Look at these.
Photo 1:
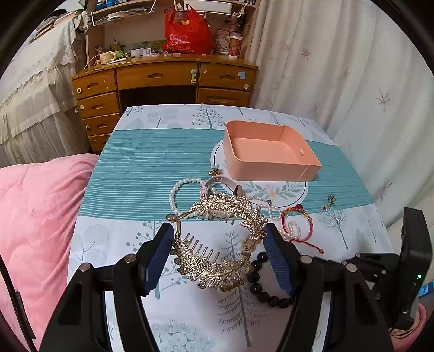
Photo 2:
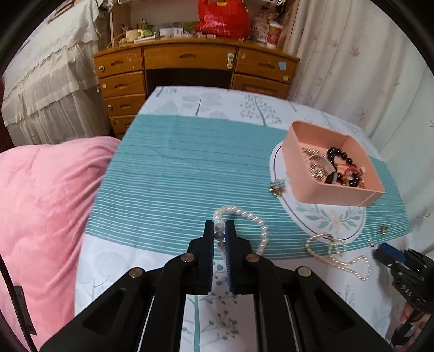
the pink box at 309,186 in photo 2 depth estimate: 17.6 cm.
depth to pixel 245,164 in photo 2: 22.7 cm.
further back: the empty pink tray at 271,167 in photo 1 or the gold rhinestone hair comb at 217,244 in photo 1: The empty pink tray.
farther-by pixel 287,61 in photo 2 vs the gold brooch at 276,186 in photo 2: 45.0 cm.
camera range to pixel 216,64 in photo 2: 70.5 cm.
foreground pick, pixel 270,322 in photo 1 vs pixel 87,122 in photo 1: Pixel 270,322 in photo 1.
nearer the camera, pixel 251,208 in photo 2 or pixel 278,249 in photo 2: Pixel 278,249 in photo 2.
